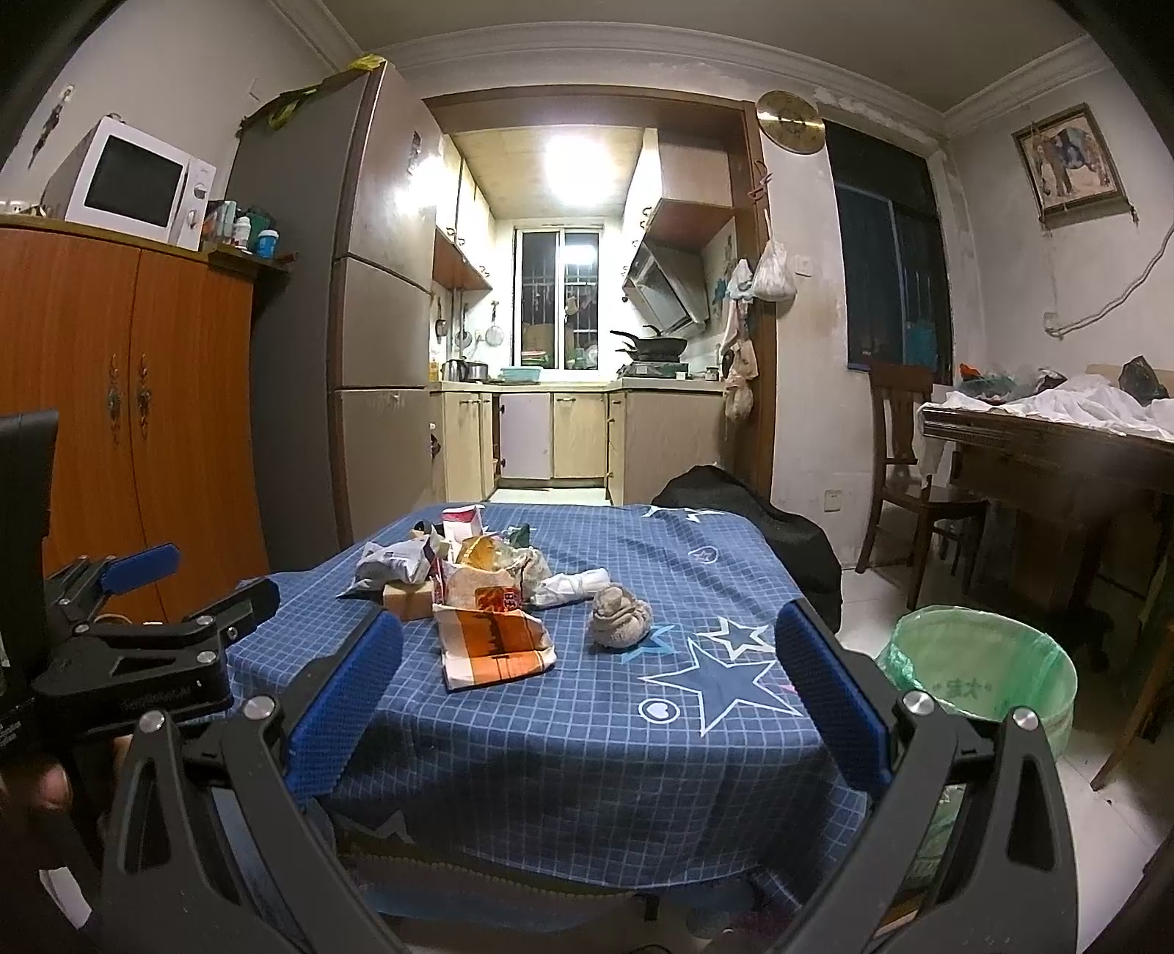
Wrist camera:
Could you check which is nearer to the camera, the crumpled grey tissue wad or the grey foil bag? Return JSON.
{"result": "crumpled grey tissue wad"}
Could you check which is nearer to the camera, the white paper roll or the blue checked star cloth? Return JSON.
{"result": "blue checked star cloth"}
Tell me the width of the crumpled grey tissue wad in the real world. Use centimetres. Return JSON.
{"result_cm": 5.7}
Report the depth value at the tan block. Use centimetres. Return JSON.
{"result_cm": 44.7}
